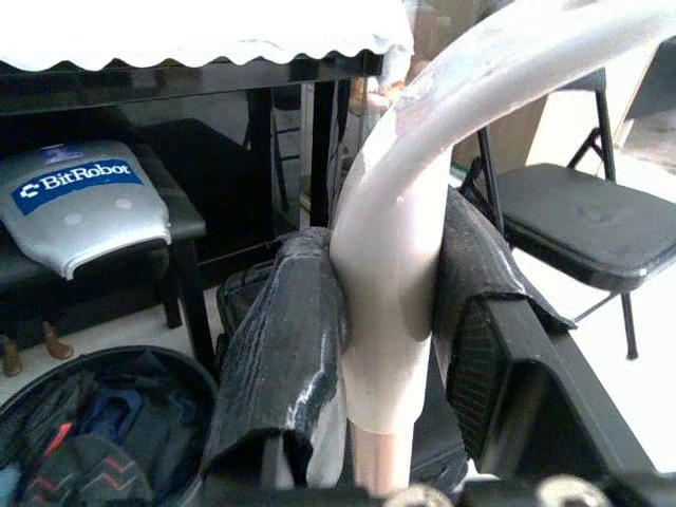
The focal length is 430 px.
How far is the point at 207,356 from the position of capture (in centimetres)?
73.8

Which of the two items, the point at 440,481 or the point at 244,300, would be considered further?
the point at 244,300

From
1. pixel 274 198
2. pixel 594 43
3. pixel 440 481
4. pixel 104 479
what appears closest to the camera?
pixel 594 43

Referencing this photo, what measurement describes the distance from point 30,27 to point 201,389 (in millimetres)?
453

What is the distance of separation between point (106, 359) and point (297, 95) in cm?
65.5

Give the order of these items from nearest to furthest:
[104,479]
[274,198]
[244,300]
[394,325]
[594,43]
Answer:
1. [594,43]
2. [394,325]
3. [104,479]
4. [244,300]
5. [274,198]

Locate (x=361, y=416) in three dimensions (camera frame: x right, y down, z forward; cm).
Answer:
(0.5, 4.3, 10.7)

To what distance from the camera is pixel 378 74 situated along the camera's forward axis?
2.270 feet

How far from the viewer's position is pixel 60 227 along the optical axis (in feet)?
1.59

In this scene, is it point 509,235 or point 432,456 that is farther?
point 509,235

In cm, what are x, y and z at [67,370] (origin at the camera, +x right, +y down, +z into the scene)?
(-37.7, 17.0, 57.8)

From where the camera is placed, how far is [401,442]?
0.12 meters

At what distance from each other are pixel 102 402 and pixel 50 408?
0.192 feet

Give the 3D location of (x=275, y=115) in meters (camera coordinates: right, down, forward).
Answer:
(-0.148, -0.295, 0.953)

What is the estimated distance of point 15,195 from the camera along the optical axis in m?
0.51

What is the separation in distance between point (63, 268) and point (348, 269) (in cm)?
49.7

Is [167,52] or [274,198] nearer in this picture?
[167,52]

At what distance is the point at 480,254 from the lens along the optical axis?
0.230 feet

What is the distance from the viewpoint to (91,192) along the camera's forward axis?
1.723 feet

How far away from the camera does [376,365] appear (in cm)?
9.1

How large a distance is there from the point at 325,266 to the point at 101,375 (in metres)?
0.62

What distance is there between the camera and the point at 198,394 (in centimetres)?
57.9

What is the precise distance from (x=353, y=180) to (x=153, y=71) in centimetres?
51.9
